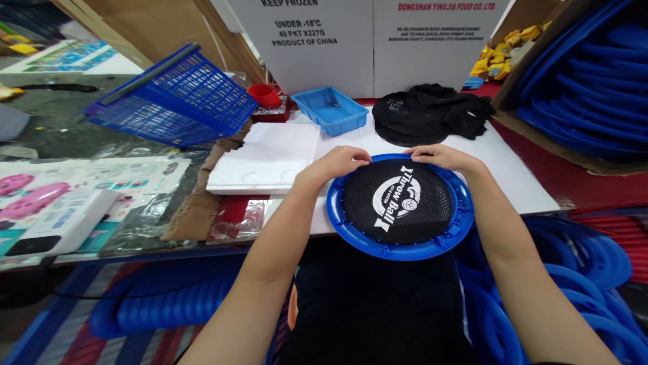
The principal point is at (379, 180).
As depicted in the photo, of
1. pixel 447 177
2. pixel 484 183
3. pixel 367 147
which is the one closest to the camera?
pixel 484 183

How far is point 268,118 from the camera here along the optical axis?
470 mm

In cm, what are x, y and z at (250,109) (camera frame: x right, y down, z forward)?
(-29.1, -21.3, 36.8)

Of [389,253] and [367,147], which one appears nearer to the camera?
[389,253]

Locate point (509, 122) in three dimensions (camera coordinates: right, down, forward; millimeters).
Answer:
(399, -237, 505)

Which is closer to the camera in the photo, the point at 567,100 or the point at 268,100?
the point at 567,100

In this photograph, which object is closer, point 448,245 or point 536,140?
point 448,245

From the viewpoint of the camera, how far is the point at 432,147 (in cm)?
35.7

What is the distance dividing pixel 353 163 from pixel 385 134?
186 mm

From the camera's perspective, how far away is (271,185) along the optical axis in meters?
0.322

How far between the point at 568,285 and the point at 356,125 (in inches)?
35.64

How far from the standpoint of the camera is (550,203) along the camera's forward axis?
371mm

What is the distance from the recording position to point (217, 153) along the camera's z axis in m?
0.345

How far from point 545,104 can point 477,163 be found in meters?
0.337

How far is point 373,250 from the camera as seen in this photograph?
282 mm

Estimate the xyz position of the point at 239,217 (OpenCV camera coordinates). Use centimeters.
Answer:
(-28.2, 9.5, 32.8)

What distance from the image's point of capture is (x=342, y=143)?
0.439 meters

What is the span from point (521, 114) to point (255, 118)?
2.592 ft

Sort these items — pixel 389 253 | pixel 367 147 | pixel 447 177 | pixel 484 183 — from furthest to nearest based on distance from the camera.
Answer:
1. pixel 367 147
2. pixel 447 177
3. pixel 484 183
4. pixel 389 253

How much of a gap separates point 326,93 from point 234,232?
20.84 inches

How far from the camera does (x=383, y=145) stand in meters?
0.440

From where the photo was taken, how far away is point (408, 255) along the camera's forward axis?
28.2cm

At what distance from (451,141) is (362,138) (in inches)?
9.88
